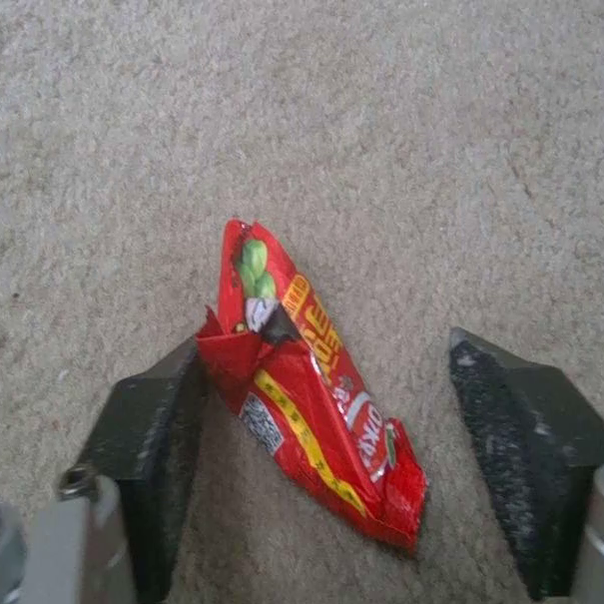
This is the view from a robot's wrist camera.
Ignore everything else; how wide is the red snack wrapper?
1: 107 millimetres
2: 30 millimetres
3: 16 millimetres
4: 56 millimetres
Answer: 2: 30 millimetres
